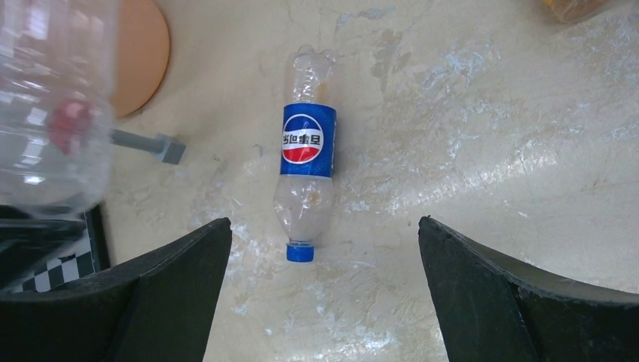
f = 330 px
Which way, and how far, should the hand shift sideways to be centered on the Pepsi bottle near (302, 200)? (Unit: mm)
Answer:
22mm to the left or so.
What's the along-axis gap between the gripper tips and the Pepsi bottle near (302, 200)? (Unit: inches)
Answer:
Roughly 6in ahead of the tips.
